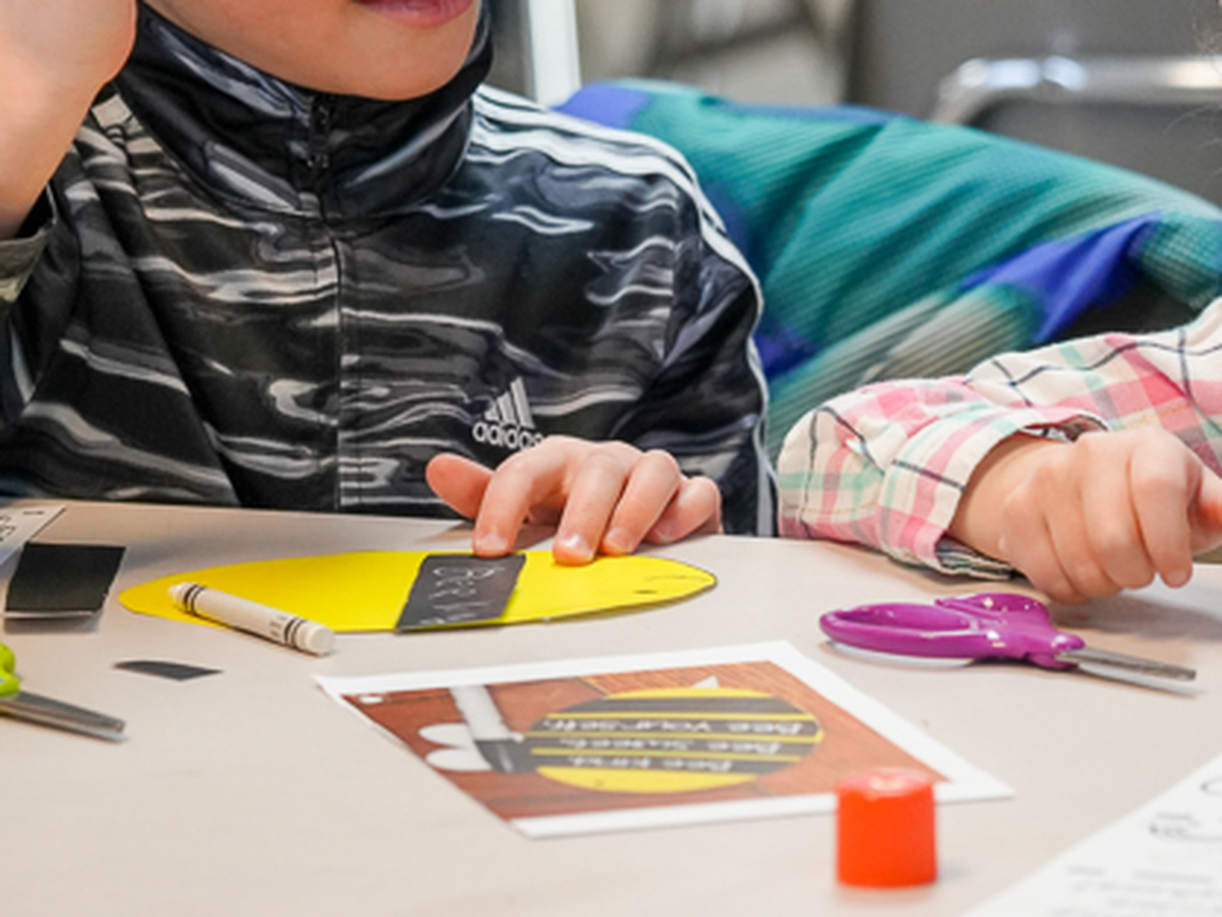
Length of the yellow construction paper near (395, 571) (longest side) in m? Roughly is fine. Answer: 0.2
Taking depth into account, what's the distance between the yellow construction paper near (395, 571) and the printed craft card near (653, 739) in m? Roughly is fine. Answer: 0.2
What's the distance from my viewpoint to the purple handled scissors near (991, 639) in m? Roughly is fine. Answer: 1.3
